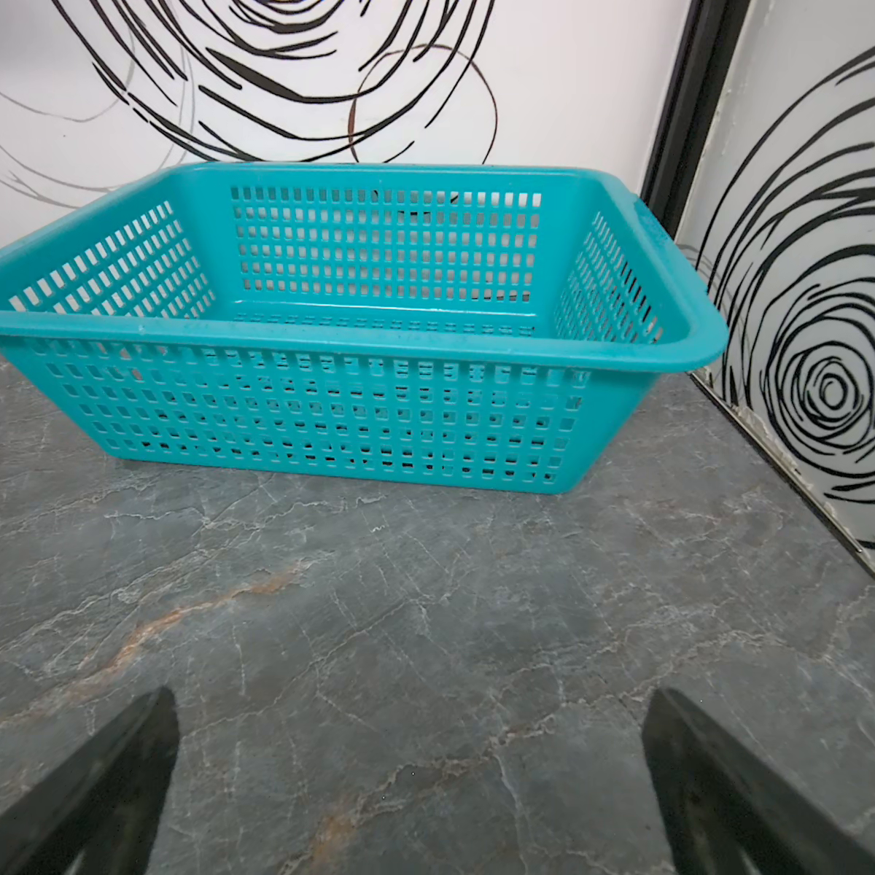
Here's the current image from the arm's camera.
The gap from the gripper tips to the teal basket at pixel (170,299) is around 0.367 m.
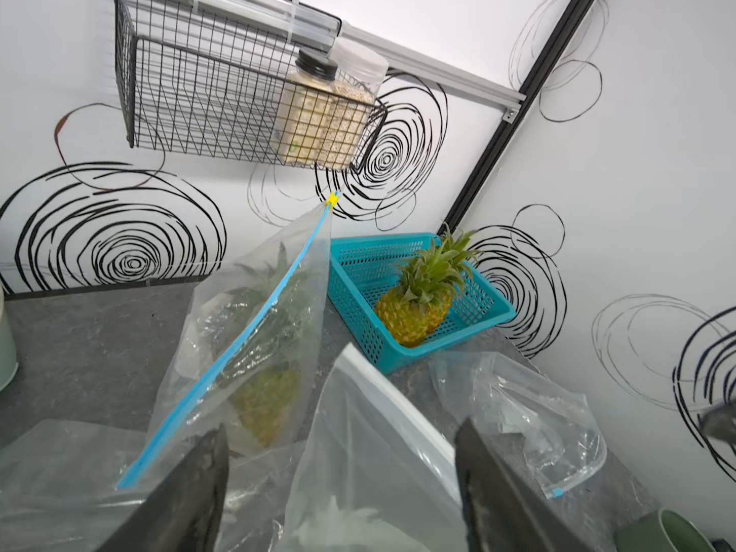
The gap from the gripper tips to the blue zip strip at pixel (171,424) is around 0.182 m.
